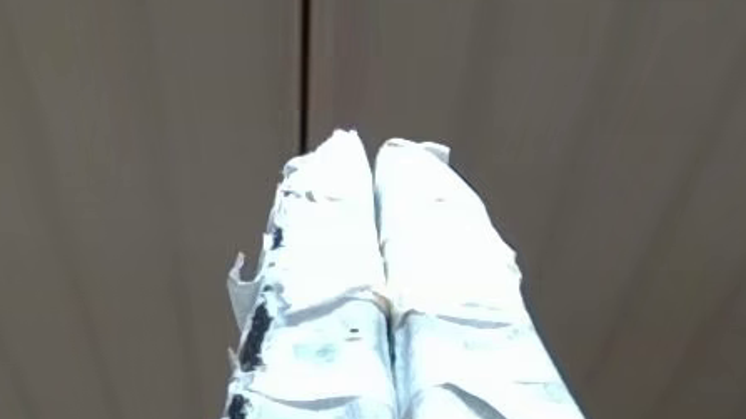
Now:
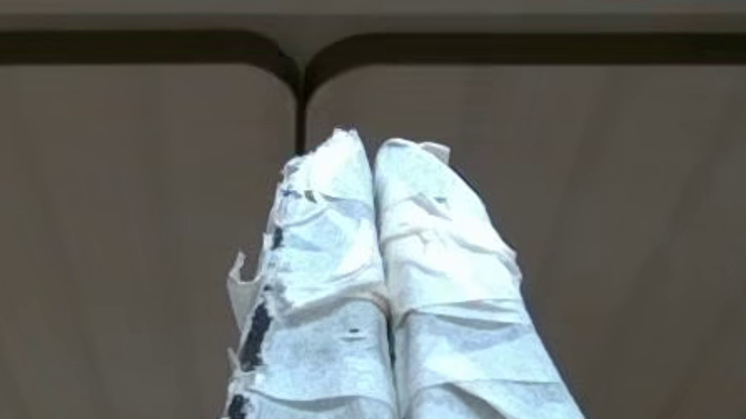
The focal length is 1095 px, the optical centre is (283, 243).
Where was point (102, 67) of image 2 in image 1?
out of view
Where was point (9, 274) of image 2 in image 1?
out of view
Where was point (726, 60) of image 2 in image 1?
out of view
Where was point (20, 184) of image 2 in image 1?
out of view
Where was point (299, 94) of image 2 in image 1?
out of view
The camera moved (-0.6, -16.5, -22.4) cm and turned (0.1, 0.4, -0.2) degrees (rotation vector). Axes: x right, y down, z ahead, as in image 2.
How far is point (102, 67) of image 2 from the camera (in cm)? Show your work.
Same point in image 1: out of view, so can't triangulate
Depth by eye ≈ 34.0 cm
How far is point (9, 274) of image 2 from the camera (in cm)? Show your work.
Same point in image 1: out of view, so can't triangulate
Depth by eye ≈ 44.5 cm
